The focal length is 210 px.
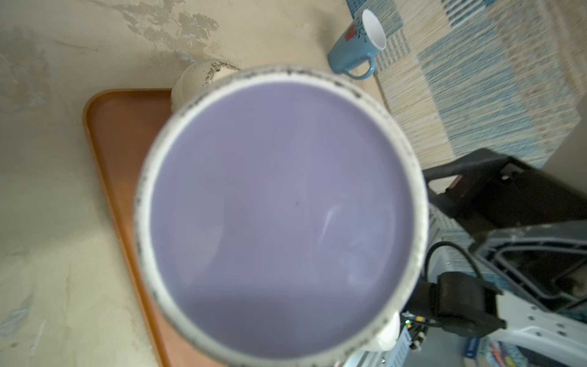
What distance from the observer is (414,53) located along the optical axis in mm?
569

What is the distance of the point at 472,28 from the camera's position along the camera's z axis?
47.5cm

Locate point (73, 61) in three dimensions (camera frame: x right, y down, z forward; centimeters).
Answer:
(-21.5, -11.2, 21.2)

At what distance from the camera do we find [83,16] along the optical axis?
226mm

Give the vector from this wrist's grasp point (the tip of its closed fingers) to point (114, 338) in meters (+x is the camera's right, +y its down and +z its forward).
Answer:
(-0.150, 0.086, 0.092)

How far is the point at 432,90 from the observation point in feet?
1.836

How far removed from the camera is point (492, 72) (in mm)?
469

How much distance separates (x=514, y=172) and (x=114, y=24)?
431 millimetres

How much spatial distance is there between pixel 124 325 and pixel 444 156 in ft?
2.433

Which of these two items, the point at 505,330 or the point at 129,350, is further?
the point at 505,330

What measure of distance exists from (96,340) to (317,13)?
658 millimetres

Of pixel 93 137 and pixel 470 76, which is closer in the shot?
pixel 93 137

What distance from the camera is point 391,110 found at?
2.136ft

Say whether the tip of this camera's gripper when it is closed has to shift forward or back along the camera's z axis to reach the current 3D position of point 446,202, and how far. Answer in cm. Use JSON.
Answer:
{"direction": "forward", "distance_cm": 9.9}

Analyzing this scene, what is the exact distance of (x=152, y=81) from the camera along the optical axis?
25.2 centimetres

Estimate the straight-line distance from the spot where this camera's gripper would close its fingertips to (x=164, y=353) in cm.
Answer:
19.0

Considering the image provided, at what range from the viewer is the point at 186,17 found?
0.977 ft

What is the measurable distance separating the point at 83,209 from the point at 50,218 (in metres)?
0.021

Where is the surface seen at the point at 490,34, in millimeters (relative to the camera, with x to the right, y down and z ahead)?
(467, -296, 456)

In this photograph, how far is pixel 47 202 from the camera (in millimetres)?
180

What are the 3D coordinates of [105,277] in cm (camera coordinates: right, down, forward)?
(-16.4, 8.8, 19.1)

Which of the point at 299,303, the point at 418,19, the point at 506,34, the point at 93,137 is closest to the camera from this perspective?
the point at 299,303

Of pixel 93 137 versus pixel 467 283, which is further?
pixel 467 283

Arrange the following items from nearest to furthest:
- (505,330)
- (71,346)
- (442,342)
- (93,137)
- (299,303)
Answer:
1. (299,303)
2. (71,346)
3. (93,137)
4. (505,330)
5. (442,342)

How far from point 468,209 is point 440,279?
240 millimetres

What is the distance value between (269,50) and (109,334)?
1.390 ft

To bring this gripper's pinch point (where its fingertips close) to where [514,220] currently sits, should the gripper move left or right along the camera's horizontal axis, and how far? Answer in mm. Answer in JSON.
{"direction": "right", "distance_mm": 189}
